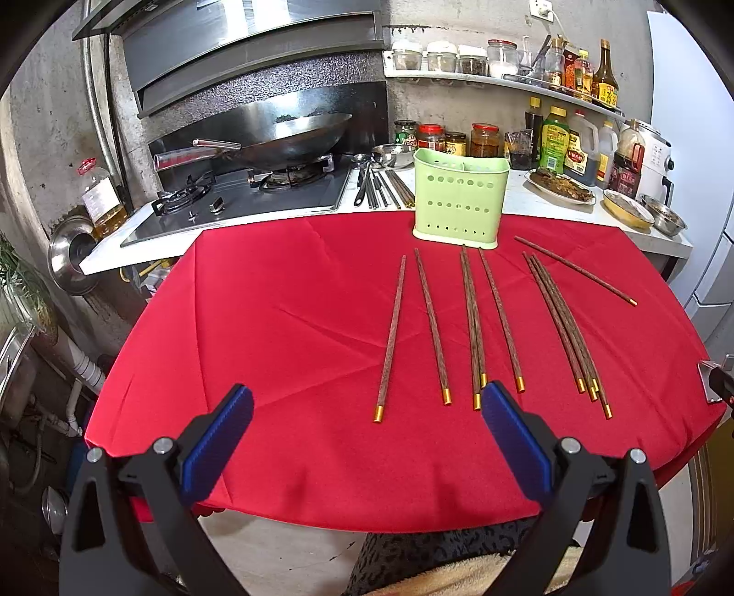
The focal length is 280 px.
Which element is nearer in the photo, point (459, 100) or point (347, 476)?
point (347, 476)

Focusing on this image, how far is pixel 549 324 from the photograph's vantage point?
0.301m

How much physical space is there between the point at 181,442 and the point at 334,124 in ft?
2.111

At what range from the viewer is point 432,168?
1.168ft

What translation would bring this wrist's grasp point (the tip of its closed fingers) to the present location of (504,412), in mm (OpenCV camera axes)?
(51, 3, -40)

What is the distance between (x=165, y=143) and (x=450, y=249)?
3.686ft

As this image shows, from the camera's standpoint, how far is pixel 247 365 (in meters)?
0.298

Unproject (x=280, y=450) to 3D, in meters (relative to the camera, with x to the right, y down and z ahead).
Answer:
(-0.079, 0.130, 0.228)

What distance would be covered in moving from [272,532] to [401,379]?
737mm

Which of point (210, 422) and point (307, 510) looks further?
point (307, 510)

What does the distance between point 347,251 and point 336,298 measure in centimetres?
10.5

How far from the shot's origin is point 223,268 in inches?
17.27

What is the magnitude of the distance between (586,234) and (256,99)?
0.999m

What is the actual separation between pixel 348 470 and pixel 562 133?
1.033 m

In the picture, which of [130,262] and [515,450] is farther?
[130,262]

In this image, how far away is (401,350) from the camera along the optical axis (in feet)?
0.983

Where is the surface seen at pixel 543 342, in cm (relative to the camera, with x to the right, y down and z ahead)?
(20.9, 3.9, 28.5)

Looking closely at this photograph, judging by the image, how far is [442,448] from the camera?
0.723 ft

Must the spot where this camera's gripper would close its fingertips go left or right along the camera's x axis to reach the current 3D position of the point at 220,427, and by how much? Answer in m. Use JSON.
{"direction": "left", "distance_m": 0.049}

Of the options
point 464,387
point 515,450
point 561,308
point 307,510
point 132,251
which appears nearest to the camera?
point 515,450

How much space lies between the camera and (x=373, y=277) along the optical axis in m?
0.387

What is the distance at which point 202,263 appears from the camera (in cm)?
45.9

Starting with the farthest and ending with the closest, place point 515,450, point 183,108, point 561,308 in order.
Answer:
point 183,108 → point 561,308 → point 515,450

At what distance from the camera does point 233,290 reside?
1.291 feet

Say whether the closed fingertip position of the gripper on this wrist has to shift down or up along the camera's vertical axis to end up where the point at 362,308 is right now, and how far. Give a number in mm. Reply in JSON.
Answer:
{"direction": "up", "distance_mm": 35}

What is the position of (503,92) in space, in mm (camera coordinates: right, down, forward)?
(430, -679, 615)

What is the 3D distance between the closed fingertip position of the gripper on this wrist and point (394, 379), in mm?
151
